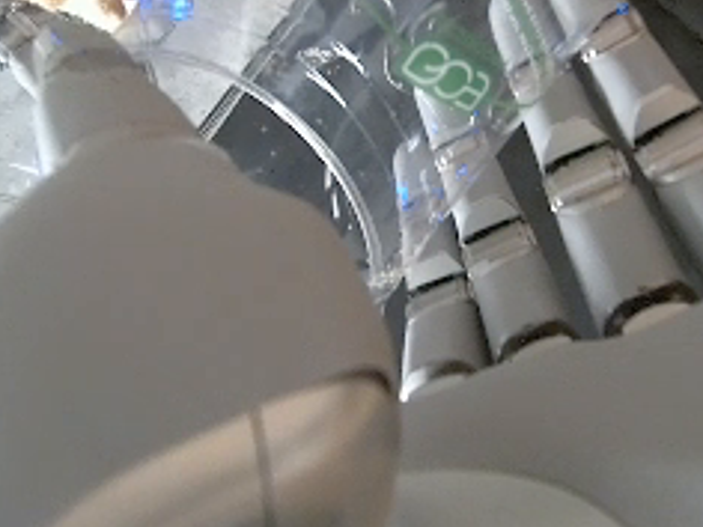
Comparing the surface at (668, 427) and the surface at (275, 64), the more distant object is the surface at (275, 64).
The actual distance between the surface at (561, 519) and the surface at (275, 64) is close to 8.4 cm.
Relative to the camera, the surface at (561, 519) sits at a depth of 5.9 cm.
